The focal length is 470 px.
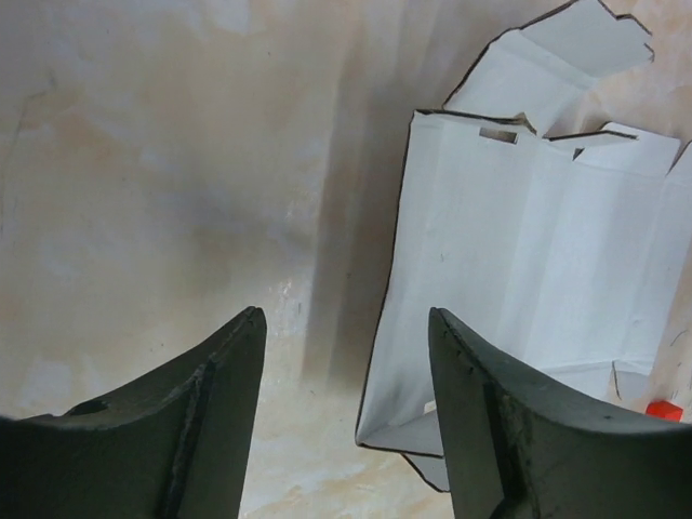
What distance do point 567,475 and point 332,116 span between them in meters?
0.139

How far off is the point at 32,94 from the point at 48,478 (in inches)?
4.57

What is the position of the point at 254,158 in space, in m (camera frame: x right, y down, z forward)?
(-0.031, -0.034, 0.158)

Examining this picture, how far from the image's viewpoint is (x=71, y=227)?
0.138m

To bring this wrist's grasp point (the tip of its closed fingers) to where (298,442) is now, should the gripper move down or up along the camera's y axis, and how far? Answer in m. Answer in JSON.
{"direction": "down", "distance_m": 0.058}

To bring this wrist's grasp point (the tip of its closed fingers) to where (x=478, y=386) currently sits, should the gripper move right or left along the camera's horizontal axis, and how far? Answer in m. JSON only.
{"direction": "right", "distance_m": 0.026}

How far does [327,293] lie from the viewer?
18.5cm

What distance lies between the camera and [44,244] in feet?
0.446

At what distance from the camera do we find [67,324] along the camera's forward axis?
0.144m

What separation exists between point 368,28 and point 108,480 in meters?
0.158

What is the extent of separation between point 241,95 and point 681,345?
352mm

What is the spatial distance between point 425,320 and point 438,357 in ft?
0.181

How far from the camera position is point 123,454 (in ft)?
0.187

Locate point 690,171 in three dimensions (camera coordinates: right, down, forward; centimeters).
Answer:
(20.9, -5.4, 28.1)

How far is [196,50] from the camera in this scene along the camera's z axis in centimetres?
14.1

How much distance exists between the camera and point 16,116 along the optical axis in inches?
4.92

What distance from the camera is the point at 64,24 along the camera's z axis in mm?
125

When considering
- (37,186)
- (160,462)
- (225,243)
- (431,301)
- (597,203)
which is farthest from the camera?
(597,203)

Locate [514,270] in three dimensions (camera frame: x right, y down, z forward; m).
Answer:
(0.080, 0.005, 0.222)

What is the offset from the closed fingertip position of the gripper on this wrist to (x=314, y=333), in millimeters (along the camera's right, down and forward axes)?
(-13, 10, 37)

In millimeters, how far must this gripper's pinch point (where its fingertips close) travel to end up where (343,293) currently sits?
40

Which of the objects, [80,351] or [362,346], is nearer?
[80,351]

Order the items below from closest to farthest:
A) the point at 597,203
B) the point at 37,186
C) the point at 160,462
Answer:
the point at 160,462
the point at 37,186
the point at 597,203

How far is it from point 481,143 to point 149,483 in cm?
16.4

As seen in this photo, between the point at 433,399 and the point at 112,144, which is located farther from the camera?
the point at 433,399

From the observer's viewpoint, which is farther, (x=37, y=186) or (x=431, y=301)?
(x=431, y=301)

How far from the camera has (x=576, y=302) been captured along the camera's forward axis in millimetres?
255
